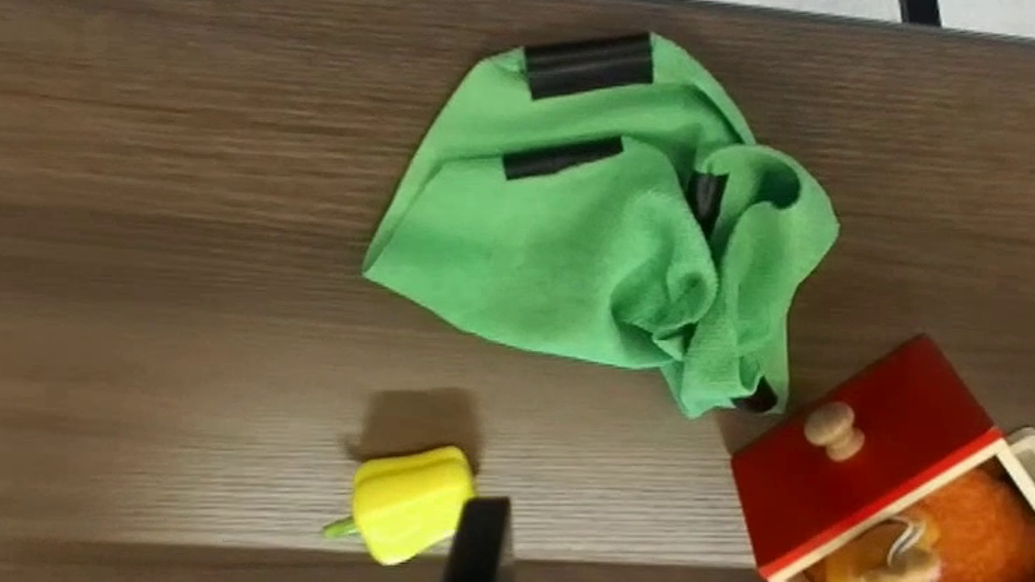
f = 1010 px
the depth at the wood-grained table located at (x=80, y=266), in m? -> 0.440 metres or so.
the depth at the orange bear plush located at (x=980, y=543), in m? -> 0.464 metres or so.
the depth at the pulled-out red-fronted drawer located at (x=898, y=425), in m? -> 0.451 metres or so.
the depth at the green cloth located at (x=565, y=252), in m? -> 0.431 metres or so.
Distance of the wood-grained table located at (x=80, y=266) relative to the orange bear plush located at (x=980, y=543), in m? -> Best guess: 0.418 metres.
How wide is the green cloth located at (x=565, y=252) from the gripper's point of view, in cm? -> Approximately 16.8 centimetres.
